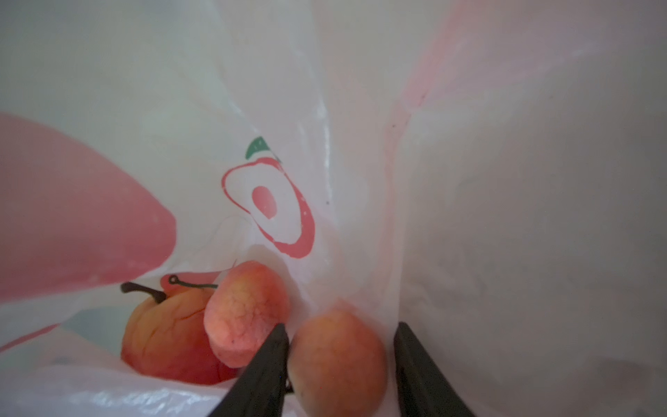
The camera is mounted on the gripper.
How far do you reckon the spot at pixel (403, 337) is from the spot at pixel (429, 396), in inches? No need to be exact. 1 in
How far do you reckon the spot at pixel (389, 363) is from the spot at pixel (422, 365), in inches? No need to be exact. 1 in
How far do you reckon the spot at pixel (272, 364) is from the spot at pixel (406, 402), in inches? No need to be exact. 2 in
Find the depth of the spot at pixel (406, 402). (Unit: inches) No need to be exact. 3 in
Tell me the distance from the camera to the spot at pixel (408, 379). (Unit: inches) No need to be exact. 3 in
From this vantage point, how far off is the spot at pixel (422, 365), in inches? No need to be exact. 3 in
